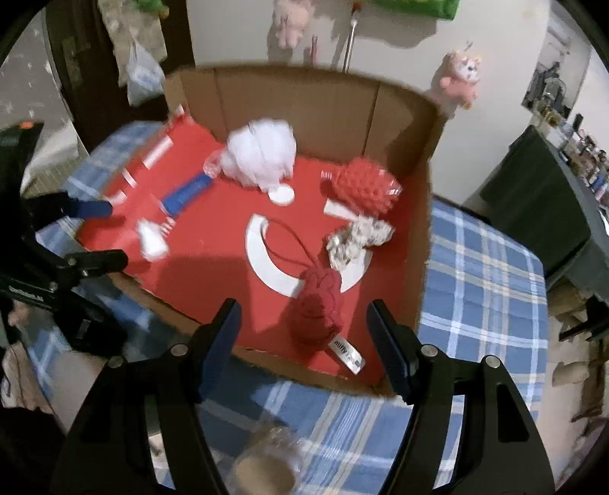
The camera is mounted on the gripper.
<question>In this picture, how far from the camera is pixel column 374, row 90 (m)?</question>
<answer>approximately 0.207 meters</answer>
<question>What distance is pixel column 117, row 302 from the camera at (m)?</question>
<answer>approximately 0.199 meters</answer>
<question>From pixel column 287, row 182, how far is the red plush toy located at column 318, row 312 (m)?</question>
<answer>approximately 0.178 meters</answer>
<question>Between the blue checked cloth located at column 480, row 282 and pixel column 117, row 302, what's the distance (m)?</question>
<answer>approximately 0.429 meters</answer>
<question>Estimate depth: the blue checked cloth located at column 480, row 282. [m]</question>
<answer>approximately 0.226 meters</answer>
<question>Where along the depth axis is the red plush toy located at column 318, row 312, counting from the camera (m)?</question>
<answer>approximately 0.179 meters</answer>
